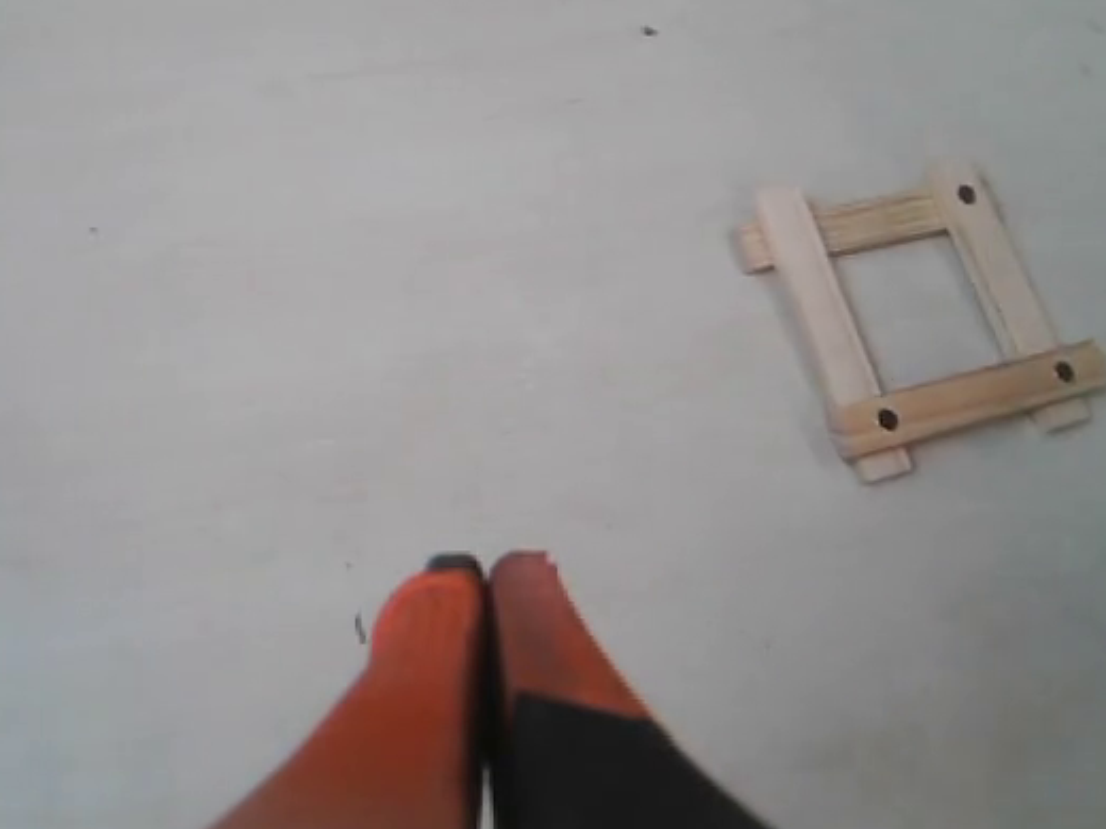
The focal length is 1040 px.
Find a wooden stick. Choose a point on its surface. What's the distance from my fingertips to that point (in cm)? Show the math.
Where the fingertips would meet: pixel (495, 629), depth: about 12.0 cm
Wooden stick: pixel (919, 413), depth: about 36.0 cm
Ahead = object depth - fingertip depth = 36.0 - 12.0 = 24.0 cm
Right of the fingertips: about 14.8 cm
Down from the fingertips: about -1.0 cm
Distance = sqrt(ahead^2 + right^2 + down^2) = sqrt(24.0^2 + 14.8^2 + (-1.0)^2) = 28.2 cm
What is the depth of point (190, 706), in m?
0.293
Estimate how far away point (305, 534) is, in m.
0.317
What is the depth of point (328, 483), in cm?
32.4
